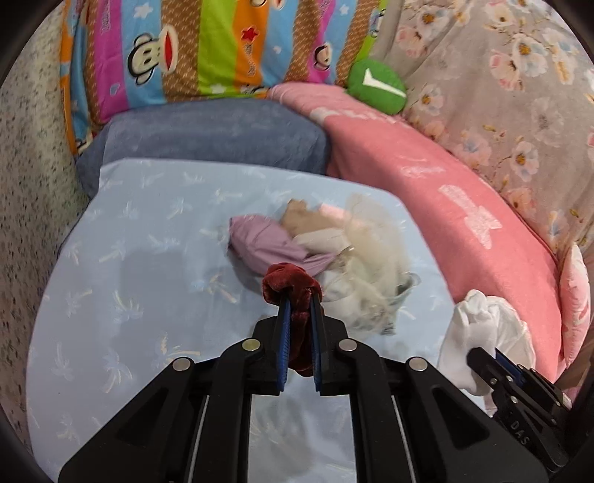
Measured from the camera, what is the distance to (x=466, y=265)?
1.424 feet

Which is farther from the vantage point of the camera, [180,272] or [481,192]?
[481,192]

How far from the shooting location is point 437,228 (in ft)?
1.578

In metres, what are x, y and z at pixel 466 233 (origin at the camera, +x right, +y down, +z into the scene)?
(0.386, -0.022, 0.437)

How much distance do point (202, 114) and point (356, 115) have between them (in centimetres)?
57.4

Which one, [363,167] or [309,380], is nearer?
[309,380]

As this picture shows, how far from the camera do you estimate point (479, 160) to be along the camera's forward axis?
0.804 metres

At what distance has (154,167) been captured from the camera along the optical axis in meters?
0.383

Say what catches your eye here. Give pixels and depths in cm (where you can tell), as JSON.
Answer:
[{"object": "grey-blue pillow", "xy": [208, 130], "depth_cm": 53.8}, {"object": "dark red velvet scrunchie", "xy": [291, 288], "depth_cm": 11.5}, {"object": "light blue cushion", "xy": [130, 297], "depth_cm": 21.5}, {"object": "striped monkey-print pillow", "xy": [193, 48]}]

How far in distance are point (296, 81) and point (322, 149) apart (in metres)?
0.458

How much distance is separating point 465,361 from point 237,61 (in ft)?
3.295

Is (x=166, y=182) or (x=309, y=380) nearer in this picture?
(x=309, y=380)

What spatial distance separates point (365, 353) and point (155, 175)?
1.511 ft

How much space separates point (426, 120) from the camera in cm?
96.2

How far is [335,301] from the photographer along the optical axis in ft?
0.774

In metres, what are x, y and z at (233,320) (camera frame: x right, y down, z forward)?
(-0.077, 0.087, 0.238)

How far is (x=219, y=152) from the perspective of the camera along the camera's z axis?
53.3cm

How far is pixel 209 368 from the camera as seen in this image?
0.219 feet
